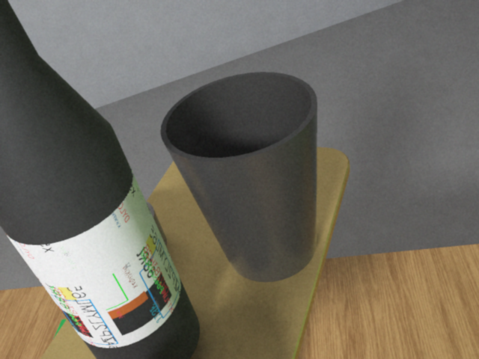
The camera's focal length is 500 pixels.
pixel (x=32, y=61) camera distance: 18 cm
extra depth of pixel (x=29, y=13) over pixel (x=266, y=160): 215 cm
farther from lens, the cup at pixel (x=257, y=185) or pixel (x=141, y=161): pixel (x=141, y=161)
